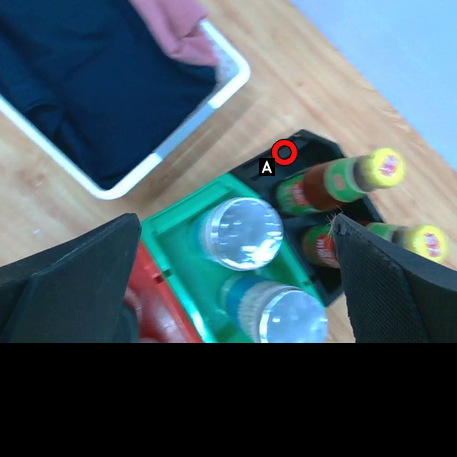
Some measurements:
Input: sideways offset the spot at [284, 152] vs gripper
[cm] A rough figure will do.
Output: right by 5 cm
